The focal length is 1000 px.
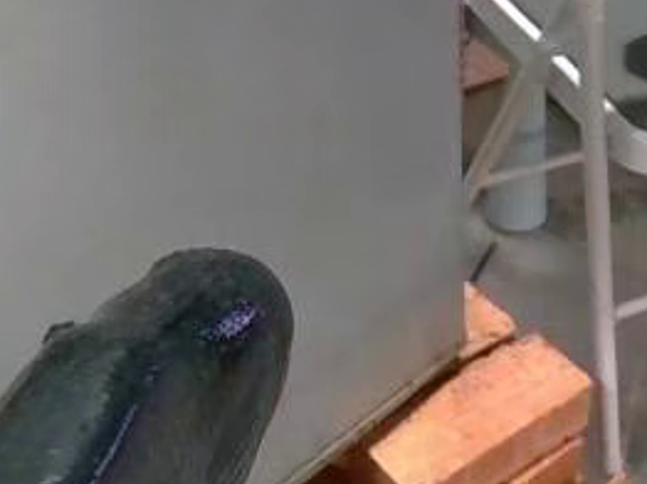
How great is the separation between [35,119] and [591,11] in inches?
19.48

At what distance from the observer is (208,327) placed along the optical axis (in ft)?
0.291

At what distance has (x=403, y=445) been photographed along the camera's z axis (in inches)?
33.64

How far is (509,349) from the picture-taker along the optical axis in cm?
92.2

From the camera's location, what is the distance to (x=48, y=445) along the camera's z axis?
6.8cm

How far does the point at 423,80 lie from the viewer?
0.691 meters

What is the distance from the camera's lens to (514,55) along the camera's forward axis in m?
0.971

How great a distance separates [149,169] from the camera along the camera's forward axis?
562 mm

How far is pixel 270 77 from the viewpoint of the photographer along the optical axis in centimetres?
59.1

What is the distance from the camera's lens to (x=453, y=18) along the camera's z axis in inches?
26.96

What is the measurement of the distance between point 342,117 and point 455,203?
0.580 ft

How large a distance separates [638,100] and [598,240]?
134 mm

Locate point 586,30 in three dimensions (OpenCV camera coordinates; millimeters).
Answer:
(223, -180, 828)

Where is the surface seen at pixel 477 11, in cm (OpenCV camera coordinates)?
(16.1, -24.2, 103.8)

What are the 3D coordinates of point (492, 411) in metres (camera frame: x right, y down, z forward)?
(0.149, 0.150, 0.872)

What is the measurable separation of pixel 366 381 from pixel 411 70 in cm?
25.8
